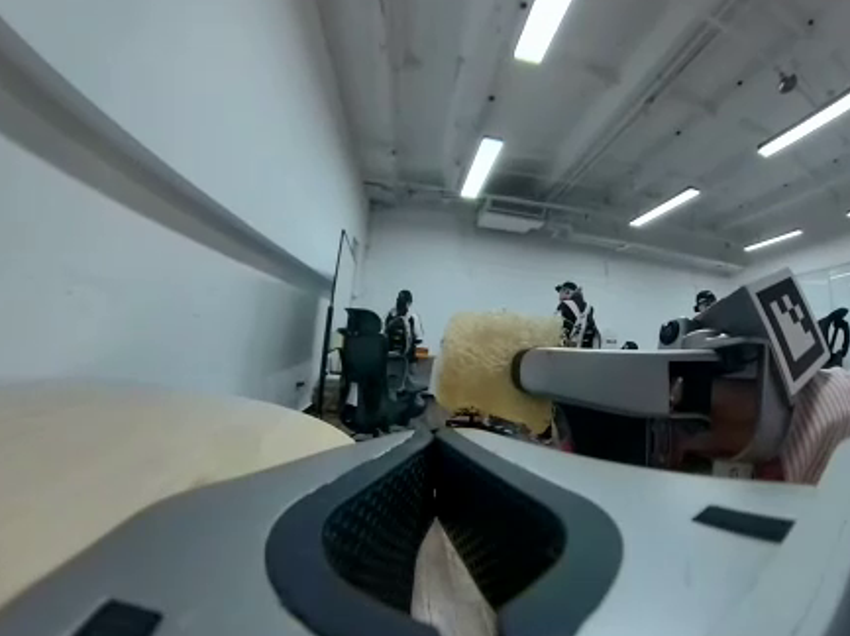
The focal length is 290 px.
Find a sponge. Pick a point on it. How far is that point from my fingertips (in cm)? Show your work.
Where the fingertips would meet: at (460, 418), depth ~ 11.0 cm
Sponge: at (493, 370), depth ~ 16.0 cm
Ahead = object depth - fingertip depth = 16.0 - 11.0 = 5.0 cm
Right of the fingertips ~ 2.2 cm
Down from the fingertips ~ -0.5 cm
Straight-line distance = sqrt(ahead**2 + right**2 + down**2) = sqrt(5.0**2 + 2.2**2 + (-0.5)**2) = 5.5 cm
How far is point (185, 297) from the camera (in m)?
1.056
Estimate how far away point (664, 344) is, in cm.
17.5
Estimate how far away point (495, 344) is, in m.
0.166
